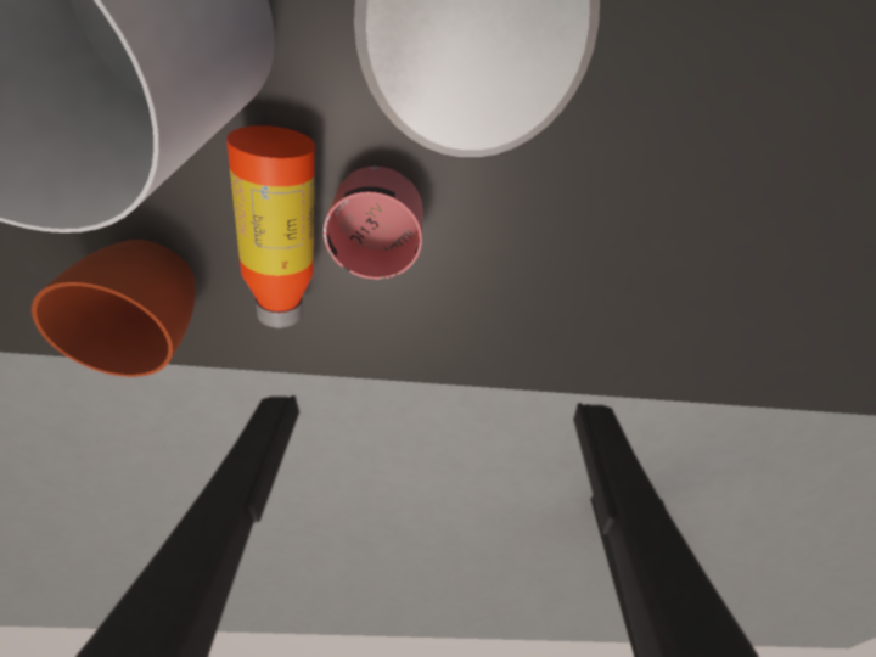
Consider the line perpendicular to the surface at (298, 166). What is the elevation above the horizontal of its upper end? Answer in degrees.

39°

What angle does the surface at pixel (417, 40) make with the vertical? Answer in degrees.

90°

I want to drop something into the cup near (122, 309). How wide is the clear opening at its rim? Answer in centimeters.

7.1 centimeters

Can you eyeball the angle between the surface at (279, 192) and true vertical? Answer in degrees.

68°

